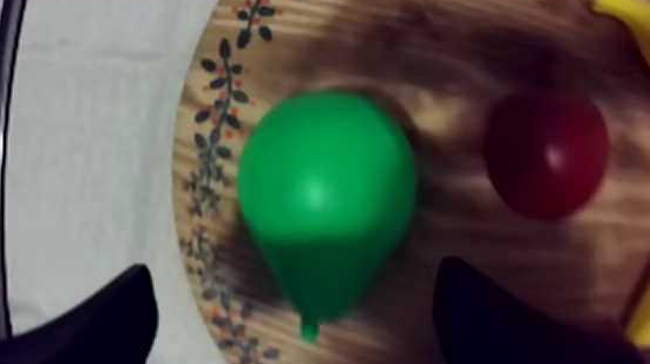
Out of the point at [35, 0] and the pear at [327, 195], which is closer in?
The pear at [327, 195].
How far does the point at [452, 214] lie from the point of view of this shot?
18.2 cm.
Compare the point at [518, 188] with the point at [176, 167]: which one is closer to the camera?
The point at [518, 188].
